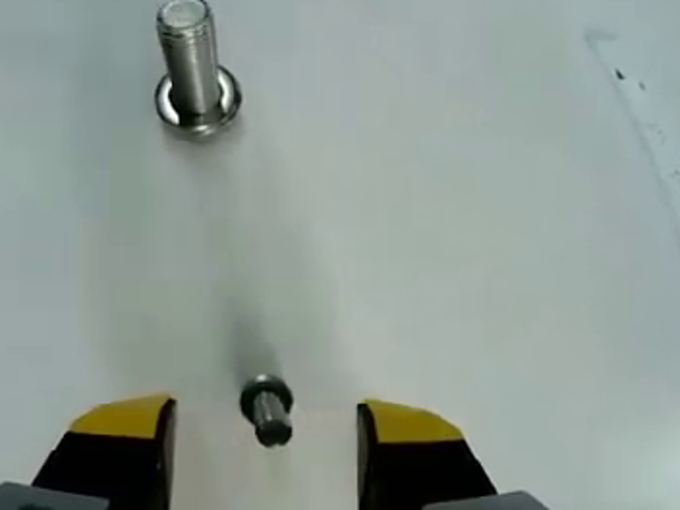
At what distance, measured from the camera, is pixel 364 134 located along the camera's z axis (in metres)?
0.185

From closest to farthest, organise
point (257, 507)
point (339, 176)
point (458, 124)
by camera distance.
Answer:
point (257, 507) < point (339, 176) < point (458, 124)

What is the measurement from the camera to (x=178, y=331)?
15.0 centimetres

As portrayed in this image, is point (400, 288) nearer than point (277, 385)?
No

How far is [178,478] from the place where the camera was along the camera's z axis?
13.8 centimetres

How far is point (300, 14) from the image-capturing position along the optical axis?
0.636ft

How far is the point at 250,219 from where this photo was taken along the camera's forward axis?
0.165m

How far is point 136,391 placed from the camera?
142 millimetres

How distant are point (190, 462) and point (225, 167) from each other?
0.409ft

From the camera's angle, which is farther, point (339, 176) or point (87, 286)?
point (339, 176)

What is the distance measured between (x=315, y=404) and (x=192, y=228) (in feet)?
0.287

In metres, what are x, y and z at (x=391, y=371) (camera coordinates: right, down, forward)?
(0.023, 0.048, 0.166)

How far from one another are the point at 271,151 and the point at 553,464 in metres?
0.214

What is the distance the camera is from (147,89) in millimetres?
167

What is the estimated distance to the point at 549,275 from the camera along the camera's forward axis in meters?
0.194

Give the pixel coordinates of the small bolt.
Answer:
(267,410)

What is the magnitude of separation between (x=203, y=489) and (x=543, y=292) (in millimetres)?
180

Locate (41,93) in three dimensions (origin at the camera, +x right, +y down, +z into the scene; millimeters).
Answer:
(-146, -81, 154)
